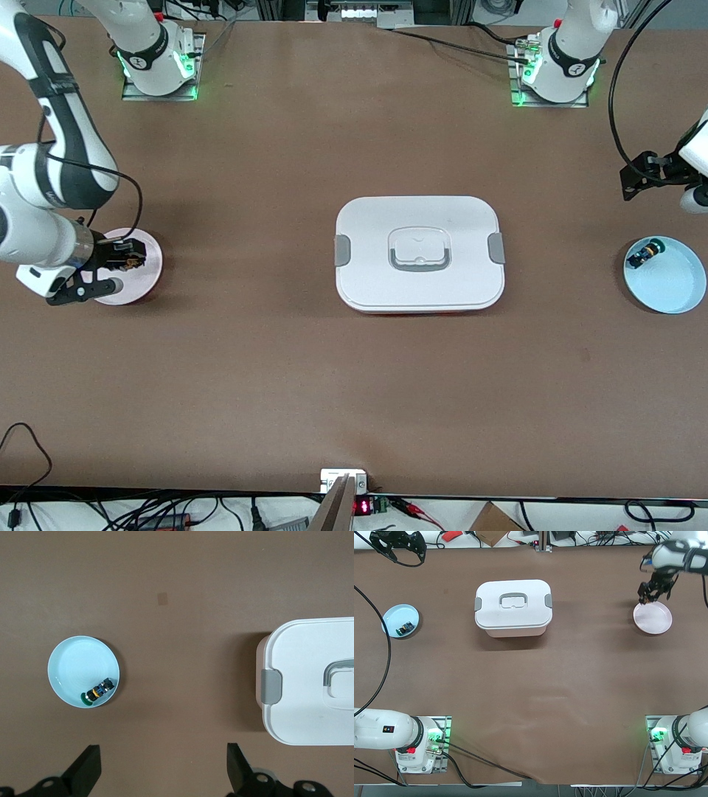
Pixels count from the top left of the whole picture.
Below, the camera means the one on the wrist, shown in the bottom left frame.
[request] Teleop check — nudging the hand 10 cm forward, would it still be short of the switch near (98,691)? (yes/no)
[reply] Yes.
[request] For alignment with the switch near (98,691), what lateral step should the arm take, in cm? Leave out the unit. Use signs: + is right.
[reply] -18.7
